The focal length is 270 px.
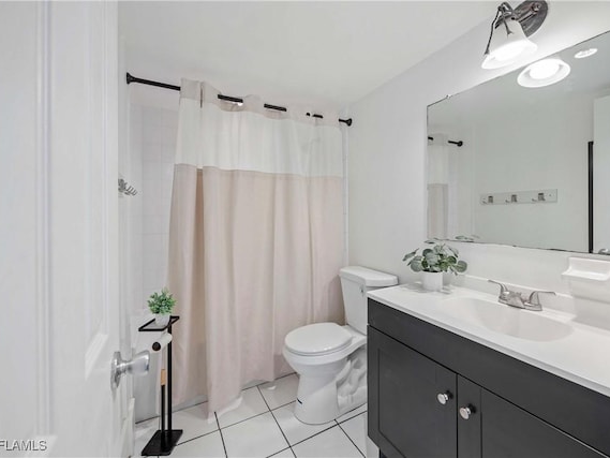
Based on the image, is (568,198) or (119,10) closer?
(568,198)

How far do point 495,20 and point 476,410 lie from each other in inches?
60.0

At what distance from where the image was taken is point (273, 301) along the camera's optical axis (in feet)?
6.53

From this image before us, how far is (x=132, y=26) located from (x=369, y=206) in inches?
67.4

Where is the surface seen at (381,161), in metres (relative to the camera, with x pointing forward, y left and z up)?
(1.93, -0.56, 0.49)

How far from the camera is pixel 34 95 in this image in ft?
0.97

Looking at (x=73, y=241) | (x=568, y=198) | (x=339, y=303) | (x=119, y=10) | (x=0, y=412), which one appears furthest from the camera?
(x=339, y=303)

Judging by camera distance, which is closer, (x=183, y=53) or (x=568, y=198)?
(x=568, y=198)

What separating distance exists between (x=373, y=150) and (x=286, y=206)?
0.78m

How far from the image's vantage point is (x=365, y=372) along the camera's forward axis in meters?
1.88

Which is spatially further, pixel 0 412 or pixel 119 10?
pixel 119 10

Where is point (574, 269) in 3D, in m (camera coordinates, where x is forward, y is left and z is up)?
(1.00, -1.04, -0.16)

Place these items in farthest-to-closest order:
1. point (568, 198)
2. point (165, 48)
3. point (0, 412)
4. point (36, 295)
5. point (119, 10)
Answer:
point (165, 48), point (119, 10), point (568, 198), point (36, 295), point (0, 412)

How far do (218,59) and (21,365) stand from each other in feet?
5.71

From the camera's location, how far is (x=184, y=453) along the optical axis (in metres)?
1.49

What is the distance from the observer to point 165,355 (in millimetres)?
1735

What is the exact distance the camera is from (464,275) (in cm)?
140

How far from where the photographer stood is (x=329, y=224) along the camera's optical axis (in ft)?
7.17

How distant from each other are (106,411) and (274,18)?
60.7 inches

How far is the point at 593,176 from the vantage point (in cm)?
96

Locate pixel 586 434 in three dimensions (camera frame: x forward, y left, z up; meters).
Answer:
(0.64, -0.70, -0.51)

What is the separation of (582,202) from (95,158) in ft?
4.97

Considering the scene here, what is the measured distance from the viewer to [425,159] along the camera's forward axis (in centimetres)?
160
